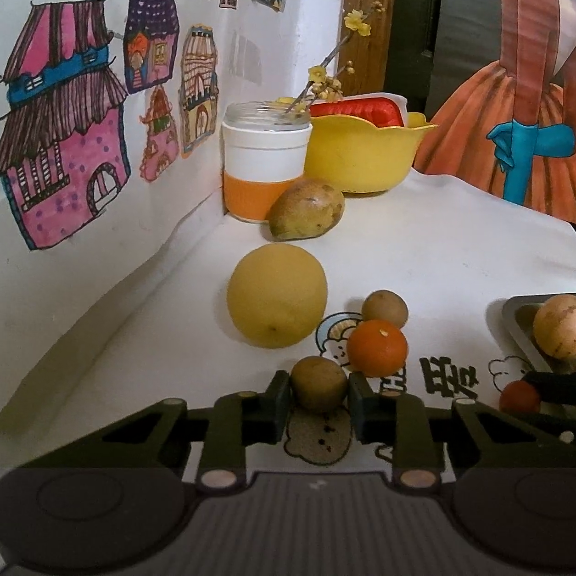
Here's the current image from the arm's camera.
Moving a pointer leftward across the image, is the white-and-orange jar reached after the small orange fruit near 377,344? yes
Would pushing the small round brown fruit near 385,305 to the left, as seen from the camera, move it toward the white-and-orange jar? yes
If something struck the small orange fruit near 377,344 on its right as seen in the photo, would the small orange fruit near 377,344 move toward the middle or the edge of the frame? the middle
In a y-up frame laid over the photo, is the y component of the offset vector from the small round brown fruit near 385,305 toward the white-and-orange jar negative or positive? positive
